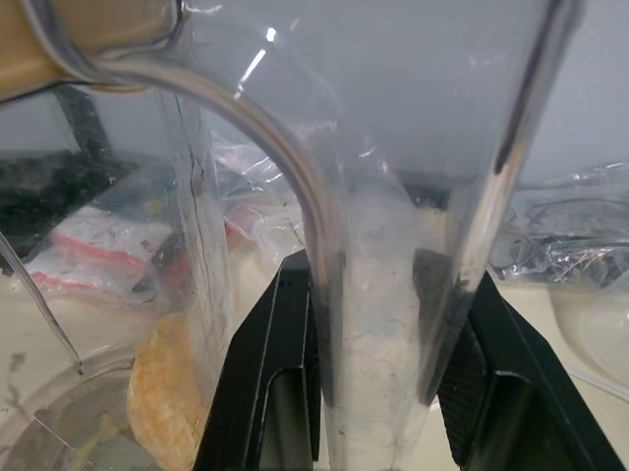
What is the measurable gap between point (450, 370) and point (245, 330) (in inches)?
1.47

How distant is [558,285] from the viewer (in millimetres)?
343

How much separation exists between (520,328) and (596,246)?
1.034 ft

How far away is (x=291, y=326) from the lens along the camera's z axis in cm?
6.5

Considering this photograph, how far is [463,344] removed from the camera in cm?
6.5

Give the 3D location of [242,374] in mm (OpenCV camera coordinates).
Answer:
(-10, 21, 58)

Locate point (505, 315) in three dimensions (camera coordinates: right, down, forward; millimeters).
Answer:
(35, 14, 68)

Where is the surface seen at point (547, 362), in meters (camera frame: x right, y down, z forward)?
(0.039, 0.021, 0.063)

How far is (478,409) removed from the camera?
61 millimetres

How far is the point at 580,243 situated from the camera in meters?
0.322

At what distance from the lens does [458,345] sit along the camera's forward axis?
67 mm

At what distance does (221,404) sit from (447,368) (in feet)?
0.133

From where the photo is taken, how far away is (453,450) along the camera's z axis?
0.232ft

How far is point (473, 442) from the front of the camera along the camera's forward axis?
0.064 meters

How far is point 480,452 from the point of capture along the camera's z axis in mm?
64
